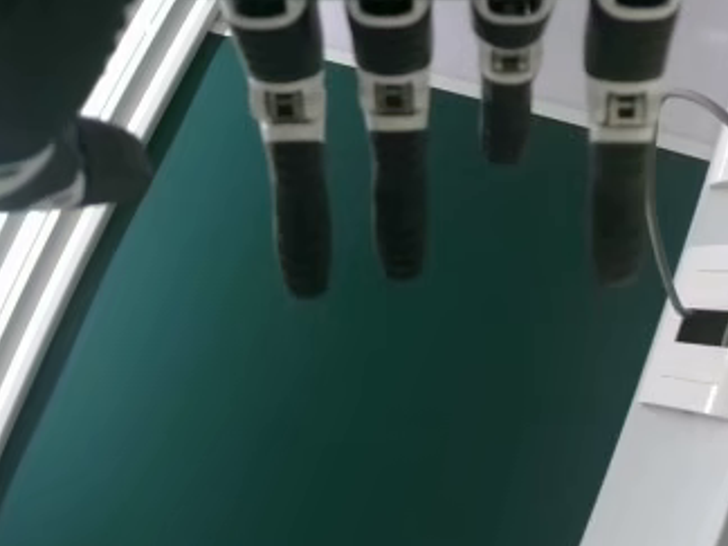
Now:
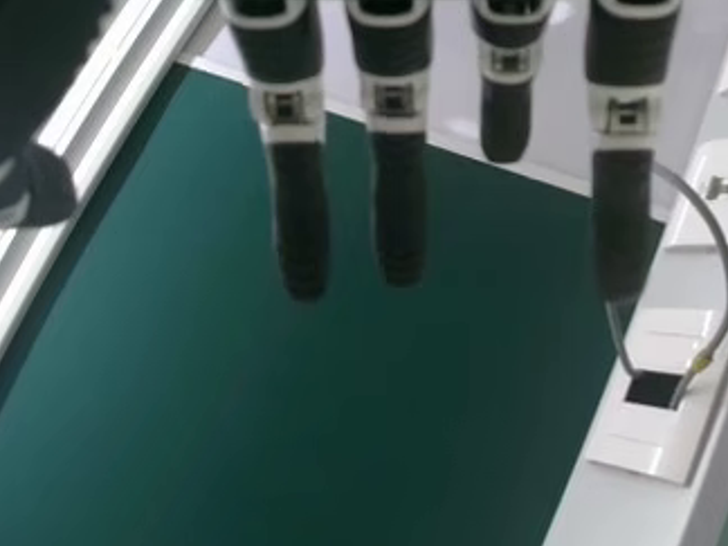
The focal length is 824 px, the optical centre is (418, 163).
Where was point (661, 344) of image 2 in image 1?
[711, 282]
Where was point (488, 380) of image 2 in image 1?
[539, 327]
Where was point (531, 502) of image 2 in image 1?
[588, 448]
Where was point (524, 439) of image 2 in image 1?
[578, 384]
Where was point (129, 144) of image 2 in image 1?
[168, 116]
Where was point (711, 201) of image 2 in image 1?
out of view
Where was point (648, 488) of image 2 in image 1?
[703, 426]
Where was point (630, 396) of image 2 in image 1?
[681, 336]
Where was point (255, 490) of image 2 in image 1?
[310, 450]
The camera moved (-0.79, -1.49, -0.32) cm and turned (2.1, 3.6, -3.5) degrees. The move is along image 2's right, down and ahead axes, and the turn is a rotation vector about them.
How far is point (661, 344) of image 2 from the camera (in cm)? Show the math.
Match in image 1: (711, 282)
Lens distortion: too large to triangulate
Estimated depth ≈ 55.1 cm
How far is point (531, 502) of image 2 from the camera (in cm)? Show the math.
Match in image 1: (588, 448)
Lens distortion: too large to triangulate
Estimated depth ≈ 55.0 cm
